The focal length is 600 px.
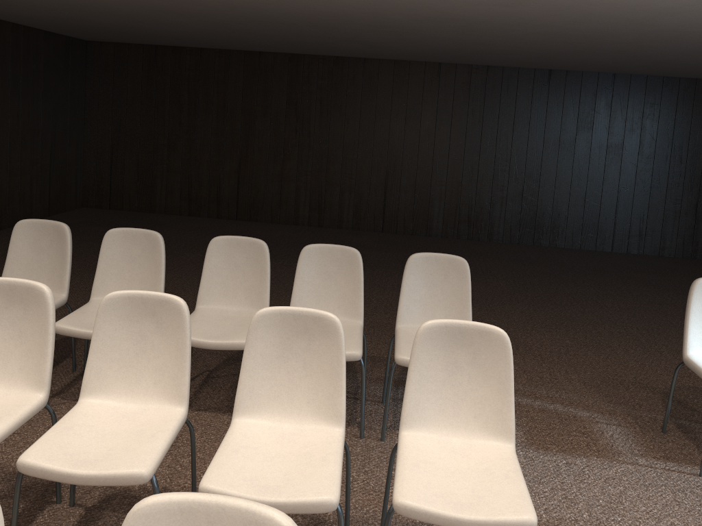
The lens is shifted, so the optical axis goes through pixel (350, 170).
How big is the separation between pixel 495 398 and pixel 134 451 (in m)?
1.31

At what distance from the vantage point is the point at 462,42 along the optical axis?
6.10 metres

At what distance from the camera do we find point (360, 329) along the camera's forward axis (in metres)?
3.34

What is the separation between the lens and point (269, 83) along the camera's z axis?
28.1 feet

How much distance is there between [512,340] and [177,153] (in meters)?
5.80

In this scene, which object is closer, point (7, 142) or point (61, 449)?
point (61, 449)

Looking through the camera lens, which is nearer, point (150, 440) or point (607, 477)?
point (150, 440)

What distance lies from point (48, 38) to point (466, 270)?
674cm

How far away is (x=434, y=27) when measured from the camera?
204 inches

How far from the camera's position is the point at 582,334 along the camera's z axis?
194 inches

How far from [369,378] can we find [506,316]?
1.89 meters

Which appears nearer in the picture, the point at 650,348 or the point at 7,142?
the point at 650,348

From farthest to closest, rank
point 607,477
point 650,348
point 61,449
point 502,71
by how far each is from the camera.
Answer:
point 502,71 → point 650,348 → point 607,477 → point 61,449

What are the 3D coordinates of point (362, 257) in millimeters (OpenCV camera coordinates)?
(141, 1022, 7062)

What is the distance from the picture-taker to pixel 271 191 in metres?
8.71

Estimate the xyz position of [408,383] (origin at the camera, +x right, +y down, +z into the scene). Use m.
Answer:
(0.22, 0.82, 2.30)

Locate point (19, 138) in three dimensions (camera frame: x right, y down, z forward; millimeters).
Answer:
(-4068, -388, 7373)

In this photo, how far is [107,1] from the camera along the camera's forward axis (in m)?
5.01

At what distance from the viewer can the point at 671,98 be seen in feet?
26.7

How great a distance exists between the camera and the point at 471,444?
2.25 metres

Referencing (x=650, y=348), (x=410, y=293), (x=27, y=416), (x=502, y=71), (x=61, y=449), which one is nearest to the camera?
(x=61, y=449)

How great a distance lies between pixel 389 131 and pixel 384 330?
421cm

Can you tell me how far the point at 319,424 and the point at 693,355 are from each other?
223 centimetres
